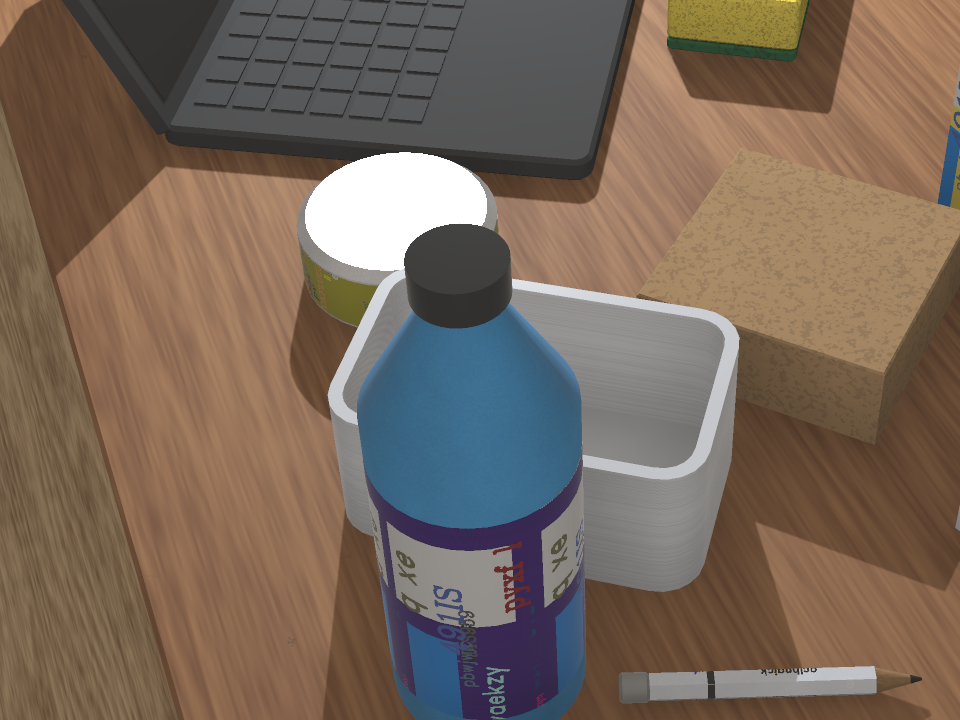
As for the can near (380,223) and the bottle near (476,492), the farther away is the can.
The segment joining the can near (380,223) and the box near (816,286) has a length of 18.2 centimetres.
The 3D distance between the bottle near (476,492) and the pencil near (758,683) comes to 15.1 centimetres.
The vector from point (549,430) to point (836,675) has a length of 16.0 centimetres.
